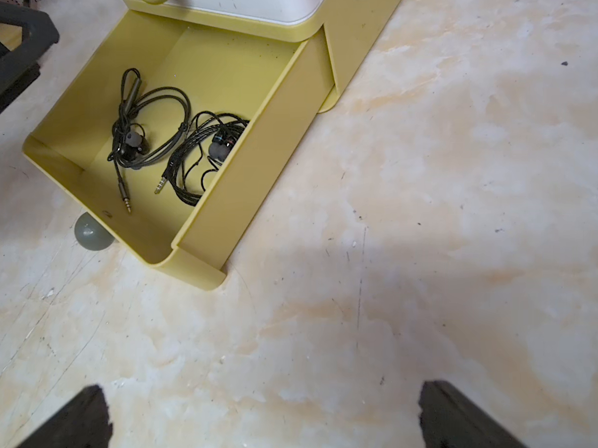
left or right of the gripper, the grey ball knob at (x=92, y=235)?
left

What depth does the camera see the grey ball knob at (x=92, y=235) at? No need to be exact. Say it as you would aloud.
twenty-four centimetres

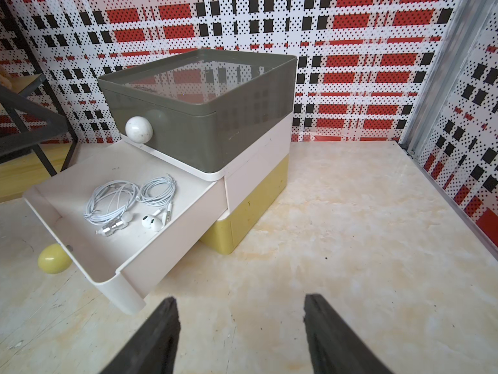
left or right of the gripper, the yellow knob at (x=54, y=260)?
left

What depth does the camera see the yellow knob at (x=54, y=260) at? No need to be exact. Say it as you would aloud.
twenty-two centimetres

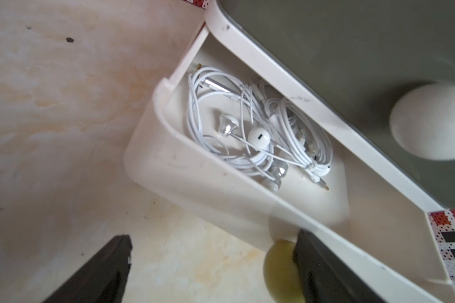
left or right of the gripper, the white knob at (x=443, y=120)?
right

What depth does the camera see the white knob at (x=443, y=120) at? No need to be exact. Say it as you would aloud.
eight centimetres

